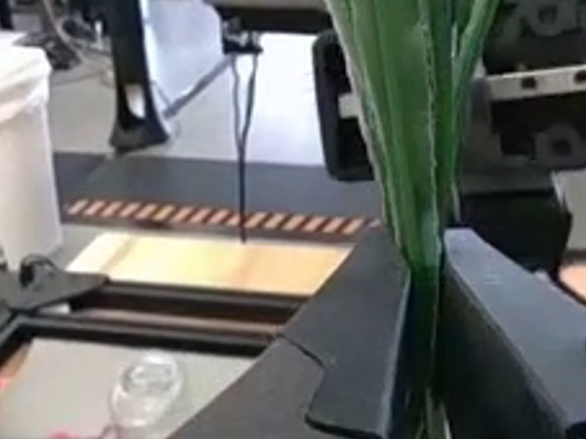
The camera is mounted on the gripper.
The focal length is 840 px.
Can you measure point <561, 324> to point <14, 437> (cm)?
The straight-line distance between point <561, 324> and point <14, 437> is 55.5 centimeters.
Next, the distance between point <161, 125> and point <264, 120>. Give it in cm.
A string stretched from point <161, 125> to point <264, 120> would measure 42.8 centimeters.
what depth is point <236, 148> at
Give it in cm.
The camera sees point <236, 148> at a depth of 322.8 centimeters.
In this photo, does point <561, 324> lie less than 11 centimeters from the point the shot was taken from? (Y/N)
Y
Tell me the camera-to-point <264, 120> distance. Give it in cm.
From where the picture was taken, point <264, 120> is about 346.3 centimeters away.
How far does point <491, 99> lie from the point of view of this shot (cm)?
Seen from the camera, point <491, 99> lies at a depth of 31.2 centimeters.
